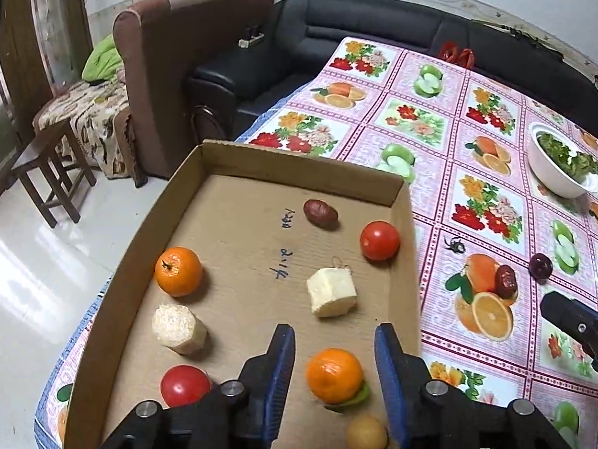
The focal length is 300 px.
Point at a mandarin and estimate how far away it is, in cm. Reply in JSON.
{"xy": [334, 372], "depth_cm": 15.9}
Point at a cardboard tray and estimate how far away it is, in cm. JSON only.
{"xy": [404, 210], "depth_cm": 24.9}
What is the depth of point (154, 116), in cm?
98.2
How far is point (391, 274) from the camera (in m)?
0.238
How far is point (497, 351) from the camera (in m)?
0.214
